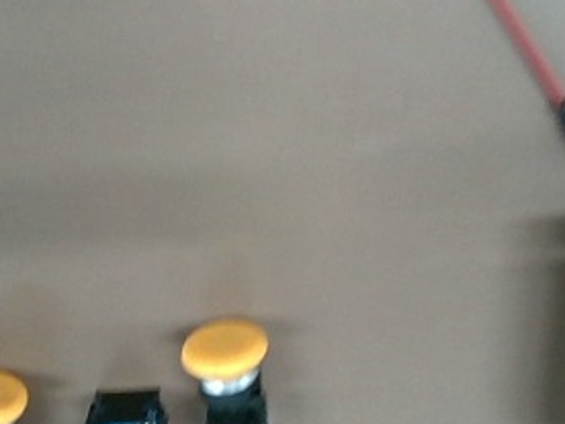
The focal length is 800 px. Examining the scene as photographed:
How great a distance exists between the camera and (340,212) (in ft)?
1.172

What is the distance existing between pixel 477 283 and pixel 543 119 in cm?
8.1

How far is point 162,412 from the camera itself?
387mm

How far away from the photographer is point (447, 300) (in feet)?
1.238

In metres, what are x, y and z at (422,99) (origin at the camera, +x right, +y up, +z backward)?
(0.059, 0.048, -0.338)

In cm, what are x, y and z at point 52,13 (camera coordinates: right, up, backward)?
(-9.4, 8.1, -31.5)

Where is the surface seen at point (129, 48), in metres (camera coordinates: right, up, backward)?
(-0.063, 0.068, -0.323)

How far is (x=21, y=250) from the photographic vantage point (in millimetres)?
358

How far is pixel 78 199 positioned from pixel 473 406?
0.712ft

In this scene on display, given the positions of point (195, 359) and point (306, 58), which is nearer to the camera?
point (306, 58)

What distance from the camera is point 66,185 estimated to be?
0.346 metres

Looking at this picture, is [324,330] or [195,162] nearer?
[195,162]

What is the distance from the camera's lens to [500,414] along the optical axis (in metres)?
0.405

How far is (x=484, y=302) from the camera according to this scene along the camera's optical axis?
378mm

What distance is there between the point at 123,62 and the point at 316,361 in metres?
0.169

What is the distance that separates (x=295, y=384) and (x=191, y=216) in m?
0.102

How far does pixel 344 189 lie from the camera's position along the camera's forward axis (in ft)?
1.158

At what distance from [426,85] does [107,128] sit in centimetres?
13.7

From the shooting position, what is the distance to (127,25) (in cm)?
31.9

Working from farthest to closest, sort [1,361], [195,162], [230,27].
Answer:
[1,361] > [195,162] > [230,27]

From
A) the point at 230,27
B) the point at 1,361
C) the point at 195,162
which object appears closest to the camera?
the point at 230,27

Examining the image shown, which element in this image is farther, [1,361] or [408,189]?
[1,361]

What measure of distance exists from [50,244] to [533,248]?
21.9cm
